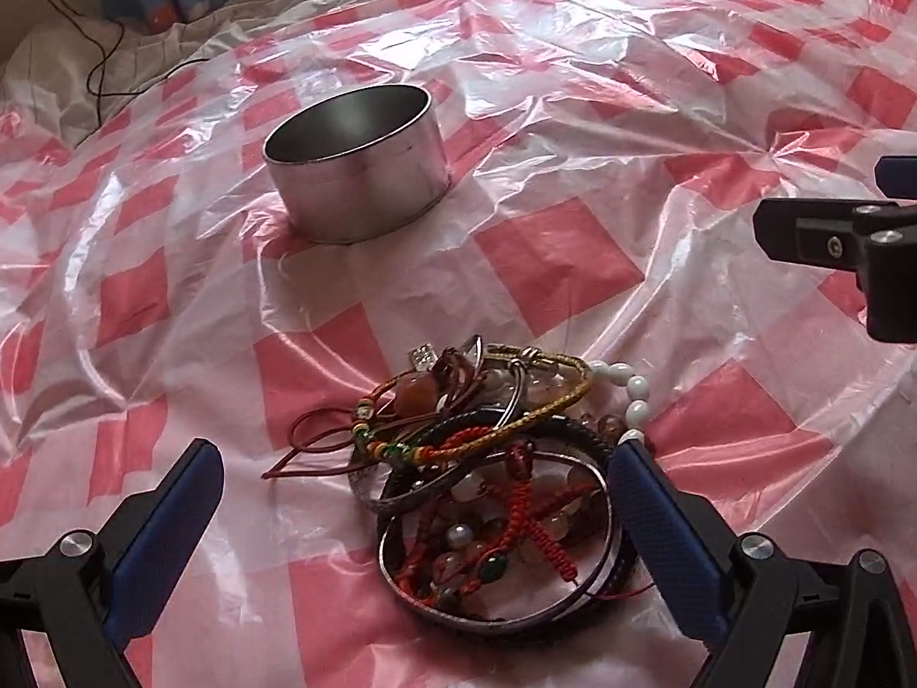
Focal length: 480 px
Before I do anything, I need to know how wide the empty round metal tin at <358, 163> is.
1) 9 cm 2) 15 cm
Answer:
1
Depth comparison between the empty round metal tin at <358, 163> and the red-and-white checked plastic sheet at <105, 286>: which is farther?
1) the empty round metal tin 2) the red-and-white checked plastic sheet
Answer:
2
